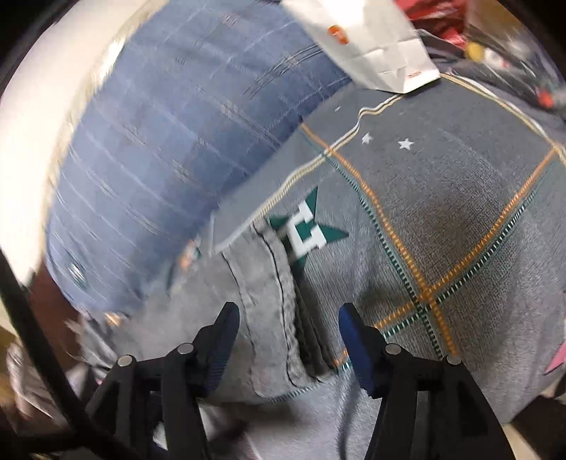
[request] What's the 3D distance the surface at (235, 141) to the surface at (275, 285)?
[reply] The distance from the surface at (235, 141) to the surface at (275, 285) is 30.2 cm.
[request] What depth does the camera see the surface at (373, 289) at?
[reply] The distance between the lens and the surface at (373, 289) is 16.0 cm.
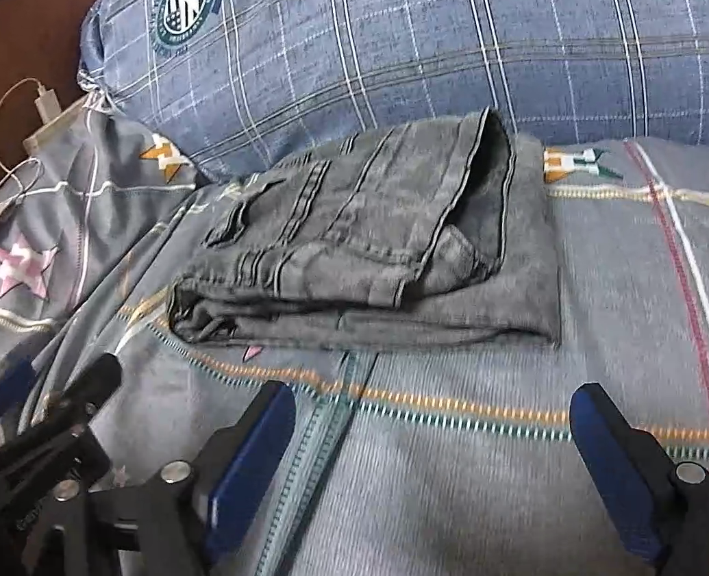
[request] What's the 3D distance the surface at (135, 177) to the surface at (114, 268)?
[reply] The distance from the surface at (135, 177) to the surface at (114, 268) is 15.3 cm.
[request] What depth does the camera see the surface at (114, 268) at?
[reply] The distance between the lens and the surface at (114, 268) is 43.7 cm.
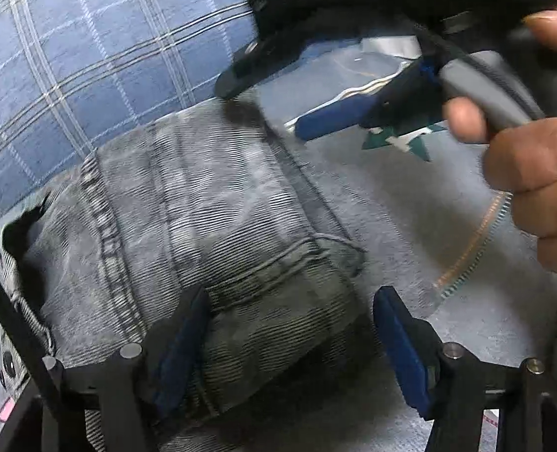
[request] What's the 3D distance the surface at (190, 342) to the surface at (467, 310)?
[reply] The distance from the surface at (190, 342) to the surface at (467, 310) is 17.0 cm.
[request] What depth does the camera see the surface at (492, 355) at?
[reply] The distance between the lens and the surface at (492, 355) is 14.4 cm.
